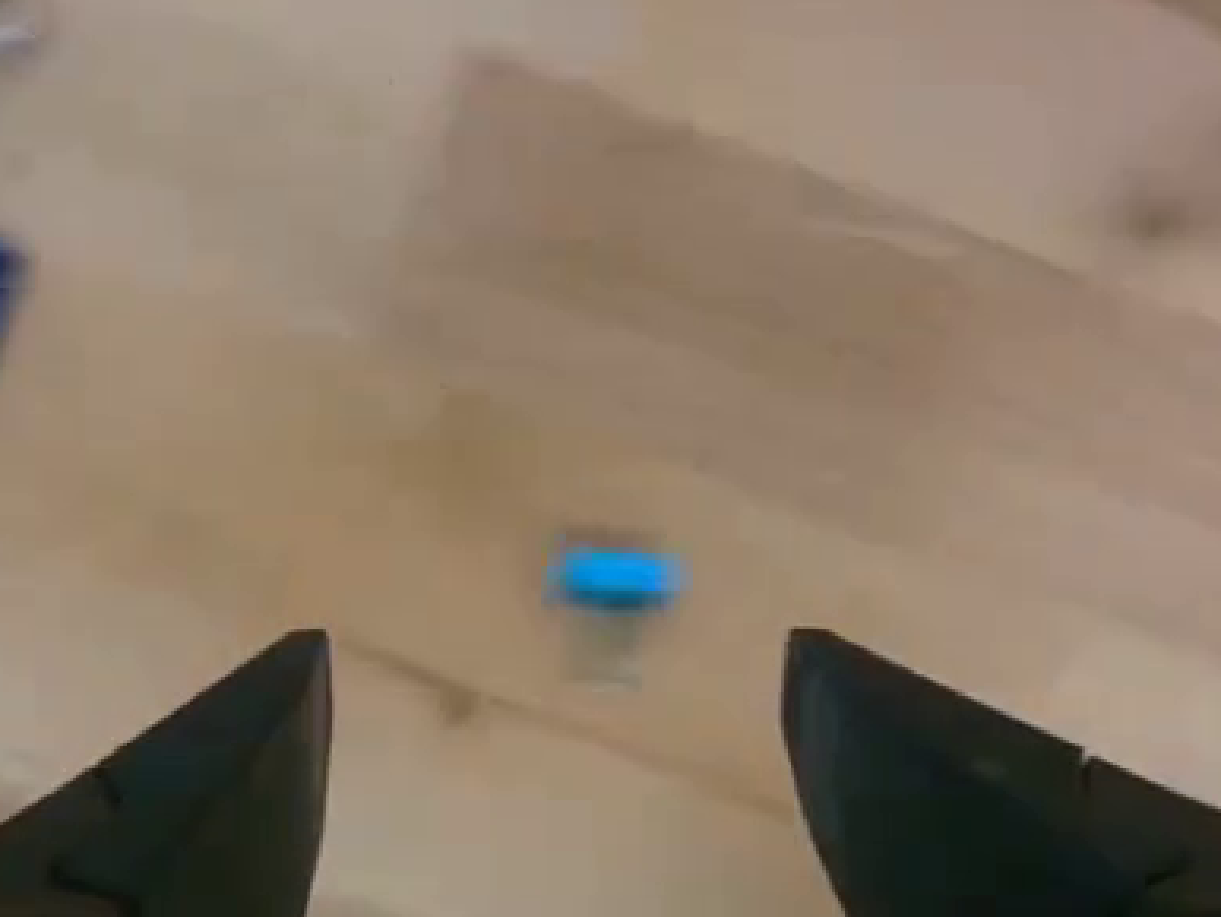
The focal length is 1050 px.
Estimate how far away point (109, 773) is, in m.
0.072
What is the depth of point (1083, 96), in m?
0.122
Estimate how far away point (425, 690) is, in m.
0.153
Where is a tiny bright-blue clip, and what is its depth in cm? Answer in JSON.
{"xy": [615, 580], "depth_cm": 14.4}
